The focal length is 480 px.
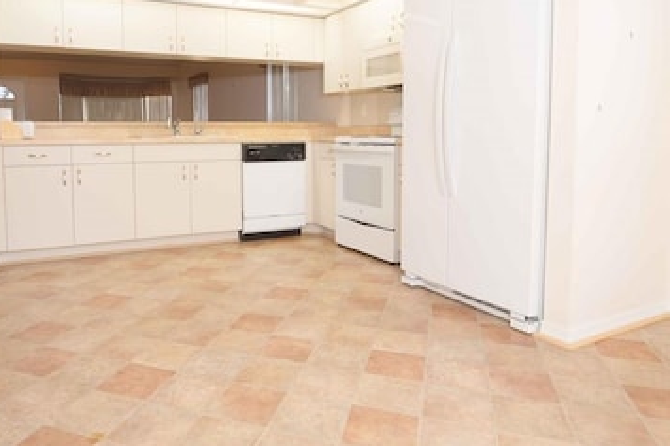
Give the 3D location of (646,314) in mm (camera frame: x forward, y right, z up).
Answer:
(2782, 1572, -437)

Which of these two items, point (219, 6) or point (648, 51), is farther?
point (219, 6)

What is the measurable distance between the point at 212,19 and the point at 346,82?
53.6 inches

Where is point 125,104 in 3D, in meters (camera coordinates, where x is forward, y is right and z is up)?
(4.26, -2.02, 1.13)

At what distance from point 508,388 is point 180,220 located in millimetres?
2811

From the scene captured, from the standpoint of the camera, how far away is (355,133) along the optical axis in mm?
4627

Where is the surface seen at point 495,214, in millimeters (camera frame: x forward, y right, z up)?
(2615, 805, 67)

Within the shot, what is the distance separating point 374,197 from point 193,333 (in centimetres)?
180

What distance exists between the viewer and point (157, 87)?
4.43 meters

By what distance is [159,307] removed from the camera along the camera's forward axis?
8.80ft

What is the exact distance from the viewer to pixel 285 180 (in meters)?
4.39

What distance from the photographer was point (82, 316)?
250 cm

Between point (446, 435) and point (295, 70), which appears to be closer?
point (446, 435)

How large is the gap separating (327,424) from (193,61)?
384 centimetres

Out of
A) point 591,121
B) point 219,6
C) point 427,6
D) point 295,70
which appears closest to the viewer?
point 591,121

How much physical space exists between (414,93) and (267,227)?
1983 millimetres

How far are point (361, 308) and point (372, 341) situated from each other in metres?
0.41

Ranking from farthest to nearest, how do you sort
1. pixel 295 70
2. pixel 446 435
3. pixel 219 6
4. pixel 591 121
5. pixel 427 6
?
1. pixel 295 70
2. pixel 219 6
3. pixel 427 6
4. pixel 591 121
5. pixel 446 435

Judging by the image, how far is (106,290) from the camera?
115 inches

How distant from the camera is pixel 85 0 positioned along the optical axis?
3428mm

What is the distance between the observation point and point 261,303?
2808 millimetres

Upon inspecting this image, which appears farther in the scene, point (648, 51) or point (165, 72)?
point (165, 72)

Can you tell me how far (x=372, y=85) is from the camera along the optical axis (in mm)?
4051
